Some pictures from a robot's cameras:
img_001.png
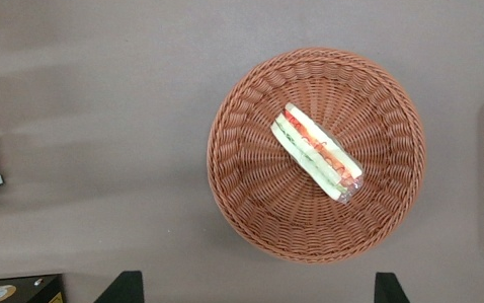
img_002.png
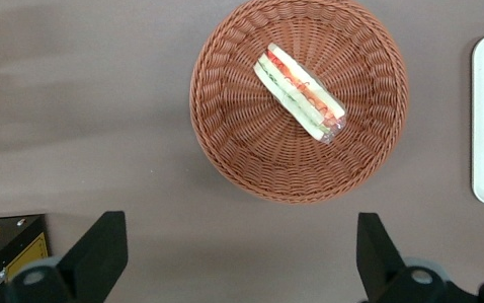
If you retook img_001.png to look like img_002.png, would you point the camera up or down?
down
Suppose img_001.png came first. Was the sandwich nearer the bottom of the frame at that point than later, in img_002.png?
yes
